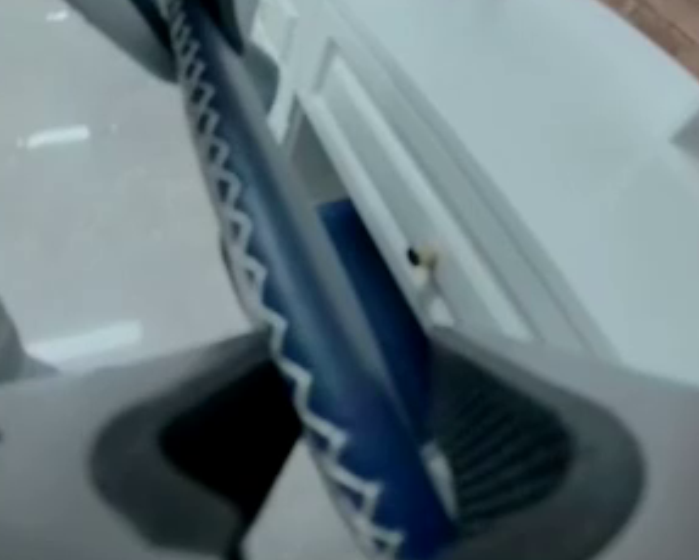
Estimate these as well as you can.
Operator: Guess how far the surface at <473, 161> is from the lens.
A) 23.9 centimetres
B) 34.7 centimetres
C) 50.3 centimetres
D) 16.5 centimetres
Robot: A
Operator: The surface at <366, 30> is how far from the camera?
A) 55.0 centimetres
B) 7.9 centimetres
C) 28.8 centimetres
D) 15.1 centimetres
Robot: C
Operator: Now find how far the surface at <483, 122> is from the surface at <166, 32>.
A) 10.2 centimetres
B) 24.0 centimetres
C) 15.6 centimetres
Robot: B
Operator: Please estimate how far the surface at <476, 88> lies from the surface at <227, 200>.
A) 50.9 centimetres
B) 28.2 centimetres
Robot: B
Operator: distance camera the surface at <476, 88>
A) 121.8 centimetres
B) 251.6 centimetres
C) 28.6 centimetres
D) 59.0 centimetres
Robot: C
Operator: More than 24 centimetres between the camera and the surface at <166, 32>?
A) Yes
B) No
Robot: B
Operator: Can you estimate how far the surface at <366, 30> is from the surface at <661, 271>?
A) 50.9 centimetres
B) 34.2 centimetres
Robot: B
